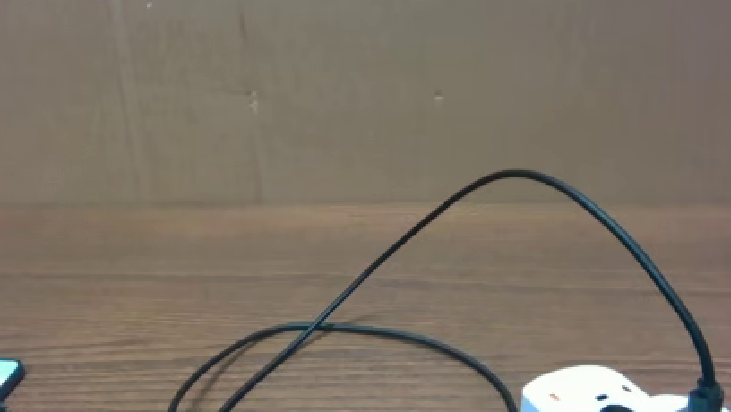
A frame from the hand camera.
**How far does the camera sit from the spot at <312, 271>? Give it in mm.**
~511 mm

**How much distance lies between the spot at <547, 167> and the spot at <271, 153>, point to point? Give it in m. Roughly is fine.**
~0.29 m

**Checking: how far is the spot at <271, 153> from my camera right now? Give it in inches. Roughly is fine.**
~25 in

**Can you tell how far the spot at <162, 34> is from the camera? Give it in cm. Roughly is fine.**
~59 cm

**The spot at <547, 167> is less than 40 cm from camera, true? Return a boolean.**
False

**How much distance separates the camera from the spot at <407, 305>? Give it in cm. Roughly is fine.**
~46 cm

